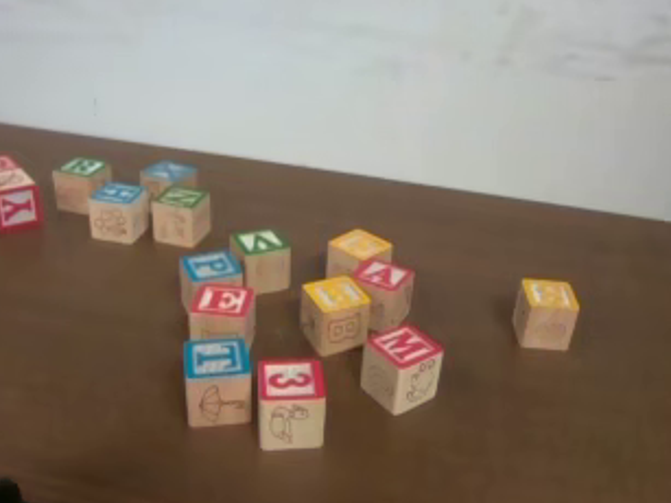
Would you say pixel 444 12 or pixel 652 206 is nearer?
pixel 444 12

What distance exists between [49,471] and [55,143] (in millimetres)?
399

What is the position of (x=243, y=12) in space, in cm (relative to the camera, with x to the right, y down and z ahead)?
(-7.3, -19.4, 58.4)

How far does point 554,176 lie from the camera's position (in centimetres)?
59.6

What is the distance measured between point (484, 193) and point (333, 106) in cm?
15.1

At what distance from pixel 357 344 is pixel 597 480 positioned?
149 millimetres

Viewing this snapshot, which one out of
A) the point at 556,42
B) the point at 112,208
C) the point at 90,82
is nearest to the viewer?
the point at 112,208

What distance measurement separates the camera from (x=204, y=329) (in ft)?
1.25

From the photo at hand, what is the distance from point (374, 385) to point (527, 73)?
0.31 metres

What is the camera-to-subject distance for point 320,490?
317mm

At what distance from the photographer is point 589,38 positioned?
0.54 m

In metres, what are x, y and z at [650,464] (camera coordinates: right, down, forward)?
(0.157, 0.106, 0.342)

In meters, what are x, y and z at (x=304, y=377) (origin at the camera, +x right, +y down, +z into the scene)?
(-0.014, 0.060, 0.340)

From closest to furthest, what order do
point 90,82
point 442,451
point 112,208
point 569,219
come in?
point 442,451, point 112,208, point 569,219, point 90,82

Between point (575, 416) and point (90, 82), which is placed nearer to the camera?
point (575, 416)

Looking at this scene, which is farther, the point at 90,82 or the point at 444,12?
the point at 90,82

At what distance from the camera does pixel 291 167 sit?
25.20 inches

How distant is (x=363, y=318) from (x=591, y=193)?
11.59 inches

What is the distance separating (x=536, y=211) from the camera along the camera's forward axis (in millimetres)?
598

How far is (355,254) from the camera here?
44.1 cm

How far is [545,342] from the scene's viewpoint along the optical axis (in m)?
0.42

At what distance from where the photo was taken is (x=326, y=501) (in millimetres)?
313

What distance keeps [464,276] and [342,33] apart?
22.7cm
